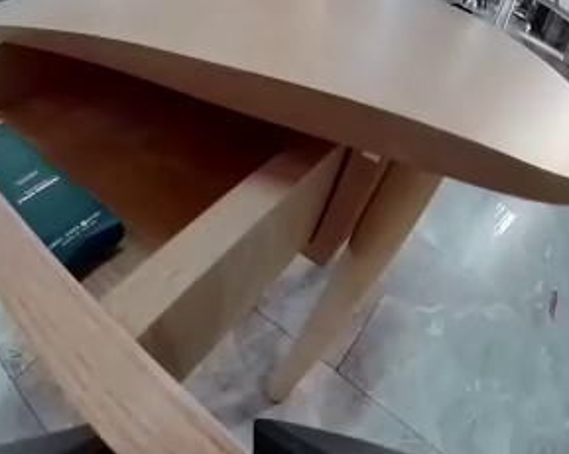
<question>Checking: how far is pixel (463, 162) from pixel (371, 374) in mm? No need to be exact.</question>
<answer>approx. 478 millimeters</answer>
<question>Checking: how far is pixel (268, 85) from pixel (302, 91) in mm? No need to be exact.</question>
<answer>approx. 10 millimeters</answer>
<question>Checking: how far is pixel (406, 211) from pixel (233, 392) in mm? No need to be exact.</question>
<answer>approx. 381 millimeters</answer>
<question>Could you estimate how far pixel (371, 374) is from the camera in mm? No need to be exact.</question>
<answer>approx. 476 millimeters</answer>
